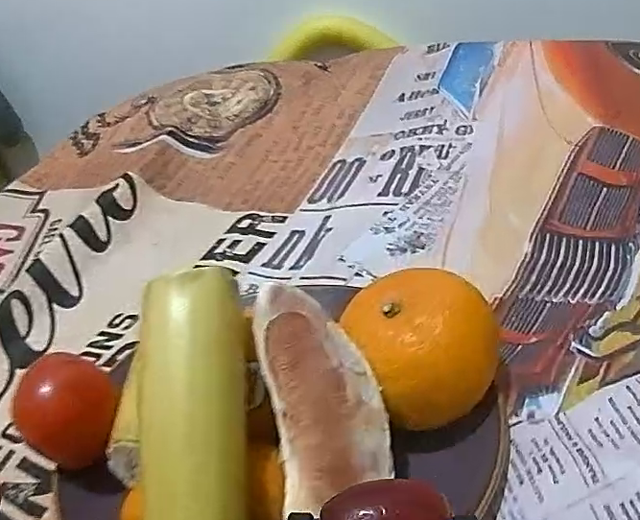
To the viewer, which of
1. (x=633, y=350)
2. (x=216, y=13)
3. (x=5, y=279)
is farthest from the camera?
(x=216, y=13)

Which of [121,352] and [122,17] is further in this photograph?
[122,17]

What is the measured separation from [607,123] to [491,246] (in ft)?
0.51

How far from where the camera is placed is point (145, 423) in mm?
180

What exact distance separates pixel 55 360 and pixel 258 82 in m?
0.42

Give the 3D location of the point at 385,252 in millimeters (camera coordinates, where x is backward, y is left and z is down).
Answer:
(-359, -39, -5)

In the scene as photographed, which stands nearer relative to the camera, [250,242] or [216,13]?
[250,242]

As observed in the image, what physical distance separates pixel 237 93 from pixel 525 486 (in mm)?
482

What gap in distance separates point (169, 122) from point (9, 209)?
0.17 m

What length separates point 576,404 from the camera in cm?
22.5

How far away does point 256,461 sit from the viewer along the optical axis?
191 mm

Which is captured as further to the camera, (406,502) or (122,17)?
(122,17)

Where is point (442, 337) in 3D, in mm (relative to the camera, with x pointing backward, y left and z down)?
(-212, -45, 28)

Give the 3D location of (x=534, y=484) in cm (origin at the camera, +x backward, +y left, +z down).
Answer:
(-19.8, -8.0, 8.1)

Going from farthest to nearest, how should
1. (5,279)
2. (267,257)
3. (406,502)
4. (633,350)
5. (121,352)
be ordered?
1. (5,279)
2. (267,257)
3. (121,352)
4. (633,350)
5. (406,502)

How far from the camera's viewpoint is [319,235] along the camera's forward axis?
0.40 metres

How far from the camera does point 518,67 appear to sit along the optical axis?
475 mm

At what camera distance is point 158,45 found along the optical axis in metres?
1.35

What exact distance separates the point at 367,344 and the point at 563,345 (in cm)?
10.2

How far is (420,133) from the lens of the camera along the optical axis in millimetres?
448

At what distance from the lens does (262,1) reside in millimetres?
1248

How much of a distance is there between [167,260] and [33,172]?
0.819 ft

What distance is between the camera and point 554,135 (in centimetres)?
38.3
